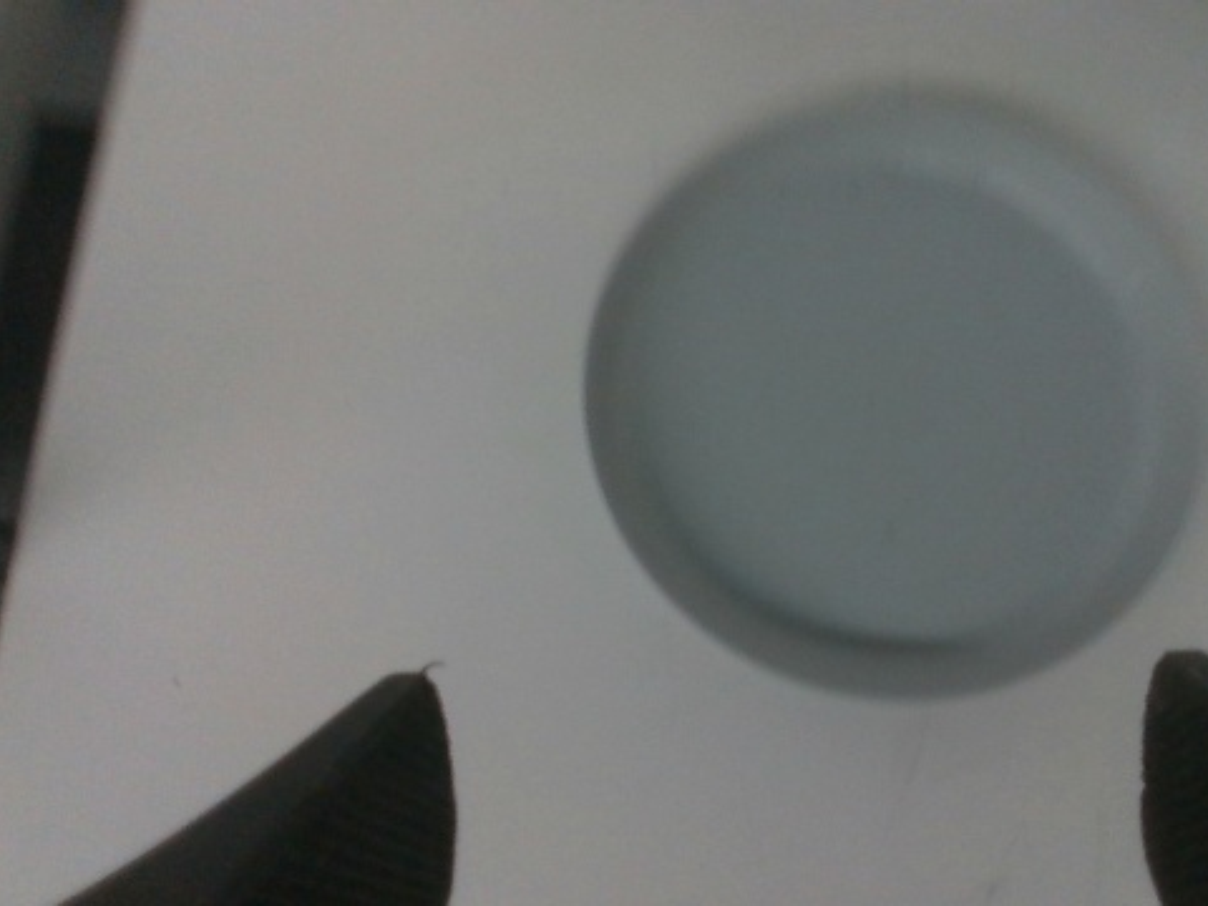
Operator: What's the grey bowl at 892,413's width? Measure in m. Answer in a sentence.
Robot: It measures about 0.186 meters.
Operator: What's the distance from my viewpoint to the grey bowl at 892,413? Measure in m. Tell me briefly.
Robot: Close to 0.340 meters.
